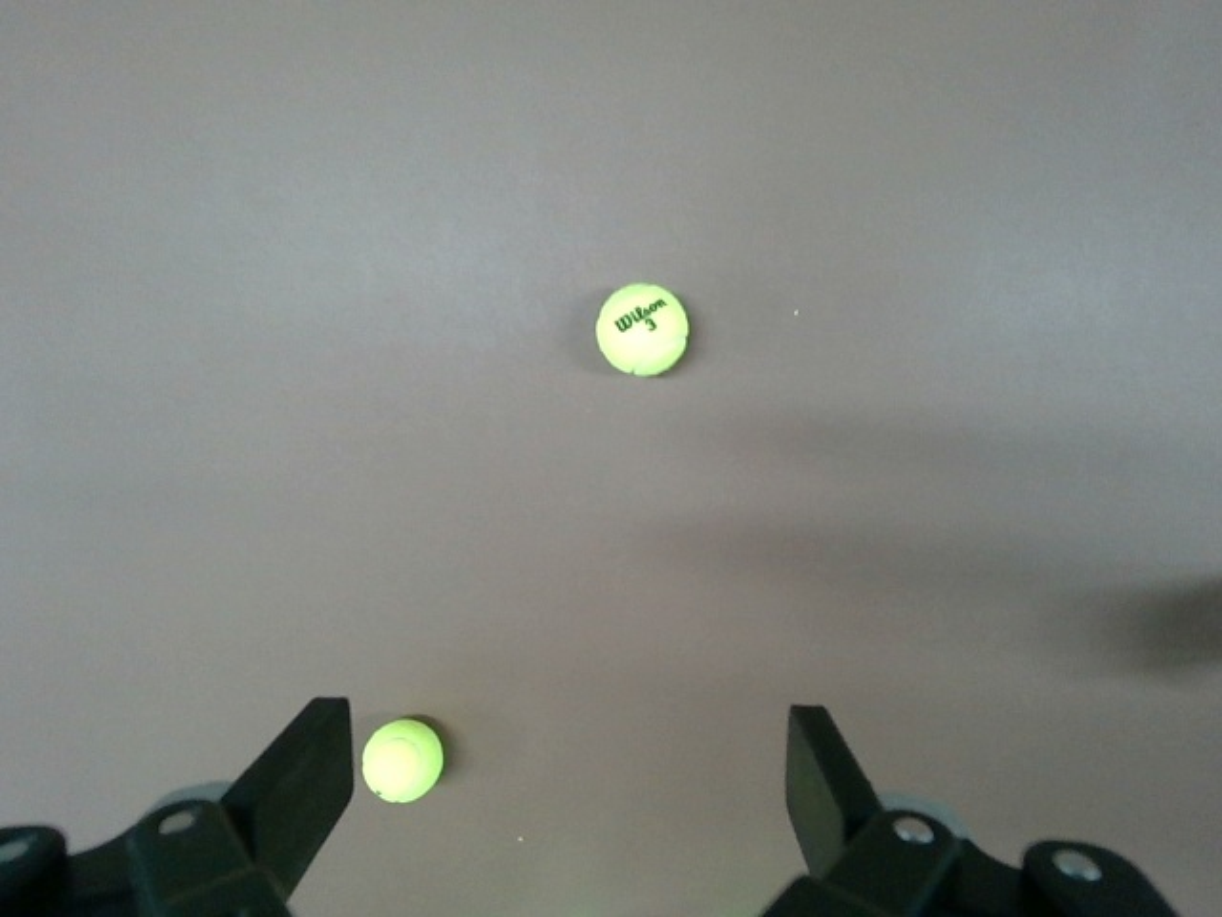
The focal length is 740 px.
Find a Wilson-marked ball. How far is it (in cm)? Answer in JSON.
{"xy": [646, 329], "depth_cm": 53.3}
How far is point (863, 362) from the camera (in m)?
0.590
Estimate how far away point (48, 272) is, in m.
0.612
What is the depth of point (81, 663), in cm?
67.3
